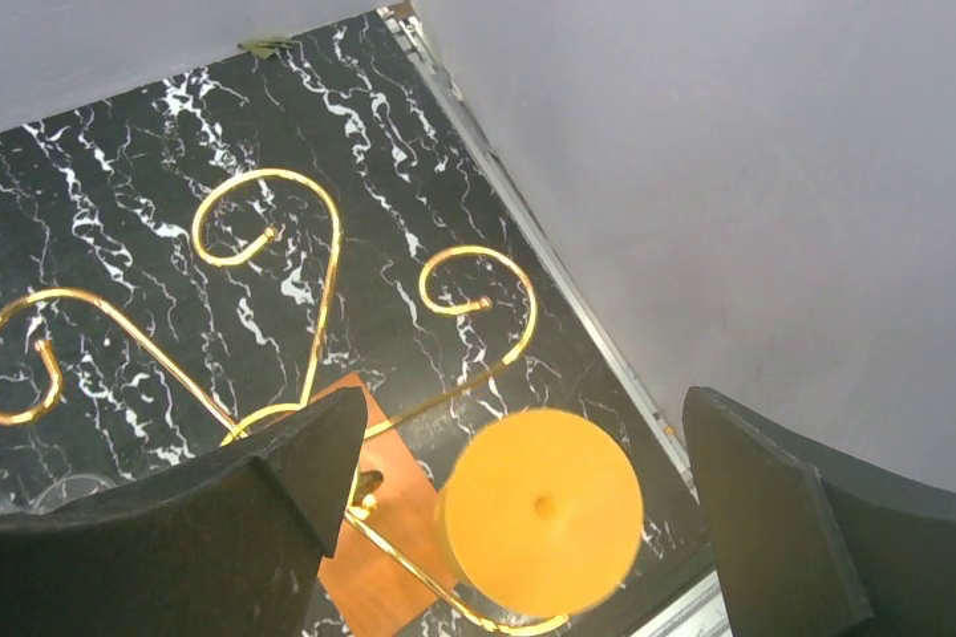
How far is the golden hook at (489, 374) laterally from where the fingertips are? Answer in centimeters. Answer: Left by 3.5 cm.
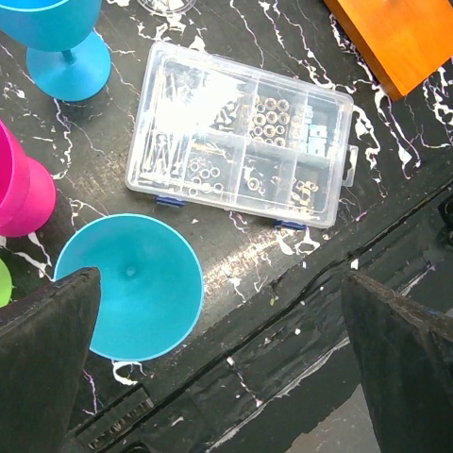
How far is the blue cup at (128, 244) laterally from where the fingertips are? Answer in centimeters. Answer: Left by 6.0 cm.
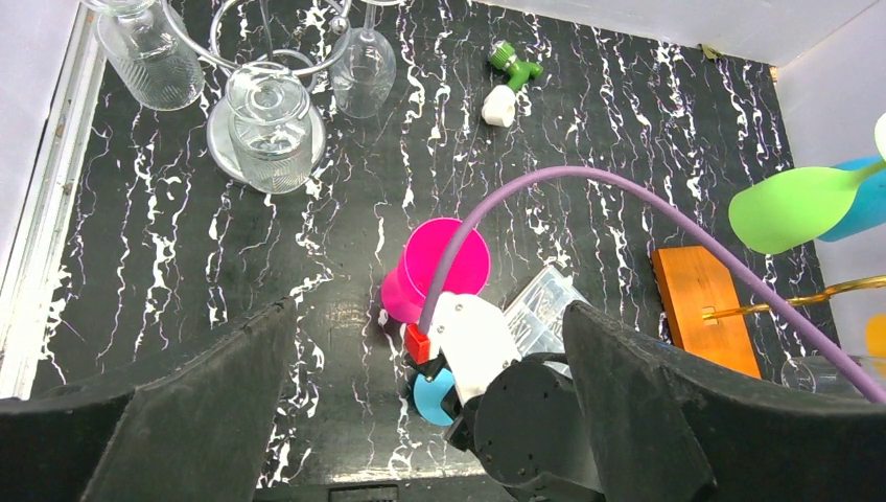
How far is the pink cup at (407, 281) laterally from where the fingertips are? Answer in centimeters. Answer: Left by 2.2 cm.
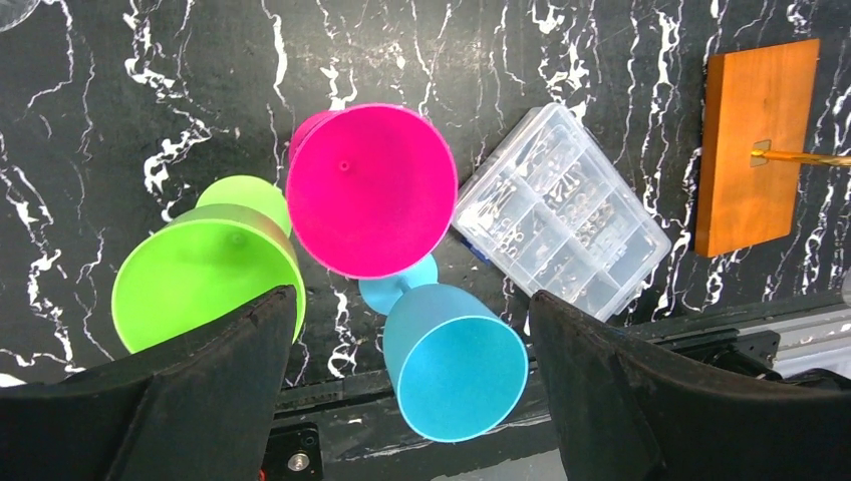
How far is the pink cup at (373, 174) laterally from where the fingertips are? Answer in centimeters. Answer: Left by 2.6 cm.
